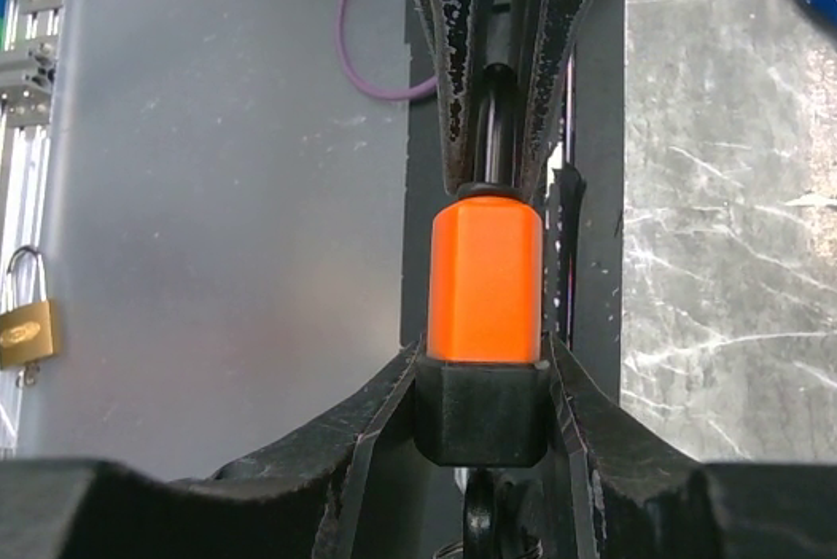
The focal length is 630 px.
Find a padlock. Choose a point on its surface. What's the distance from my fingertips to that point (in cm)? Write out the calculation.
Where the fingertips would meet: pixel (485, 351), depth ~ 14.9 cm
Padlock: pixel (27, 328), depth ~ 54.7 cm
Forward = object depth - fingertip depth = 54.7 - 14.9 = 39.8 cm
Right of the fingertips ~ -42.0 cm
Down from the fingertips ~ 3.0 cm
Total distance = sqrt(forward**2 + right**2 + down**2) = sqrt(39.8**2 + (-42.0)**2 + 3.0**2) = 57.9 cm
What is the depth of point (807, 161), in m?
0.38
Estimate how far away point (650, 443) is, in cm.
8.4
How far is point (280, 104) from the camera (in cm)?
50.5
